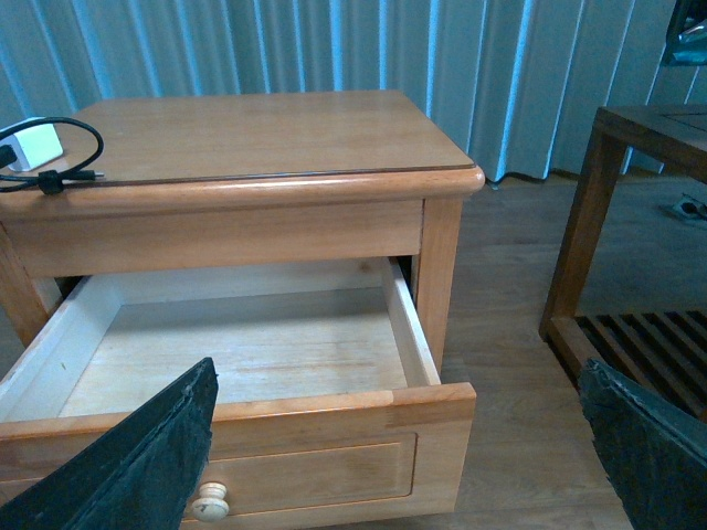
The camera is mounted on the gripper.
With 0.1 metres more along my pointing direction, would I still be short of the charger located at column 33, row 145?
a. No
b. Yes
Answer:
b
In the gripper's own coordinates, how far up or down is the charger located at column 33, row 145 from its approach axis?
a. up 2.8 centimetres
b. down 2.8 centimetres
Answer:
b
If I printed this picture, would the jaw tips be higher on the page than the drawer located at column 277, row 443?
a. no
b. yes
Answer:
b
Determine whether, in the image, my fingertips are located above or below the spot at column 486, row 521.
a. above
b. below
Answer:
a
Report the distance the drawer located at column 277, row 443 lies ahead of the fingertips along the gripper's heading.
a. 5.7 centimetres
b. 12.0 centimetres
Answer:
b
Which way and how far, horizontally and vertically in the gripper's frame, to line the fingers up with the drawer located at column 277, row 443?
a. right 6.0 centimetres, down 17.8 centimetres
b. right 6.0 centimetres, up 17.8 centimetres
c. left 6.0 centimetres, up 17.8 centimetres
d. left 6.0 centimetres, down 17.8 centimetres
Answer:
d
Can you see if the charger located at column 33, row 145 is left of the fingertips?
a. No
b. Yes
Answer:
b
